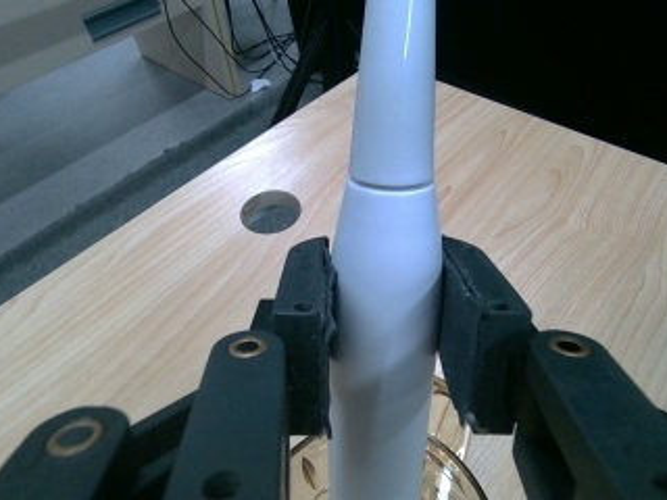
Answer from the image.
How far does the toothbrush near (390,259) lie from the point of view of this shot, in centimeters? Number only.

9

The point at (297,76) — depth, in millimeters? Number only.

1234

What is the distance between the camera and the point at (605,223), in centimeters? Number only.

34

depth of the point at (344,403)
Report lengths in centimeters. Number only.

10

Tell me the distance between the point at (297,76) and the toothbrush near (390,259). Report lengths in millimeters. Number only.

1248

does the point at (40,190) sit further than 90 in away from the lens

No

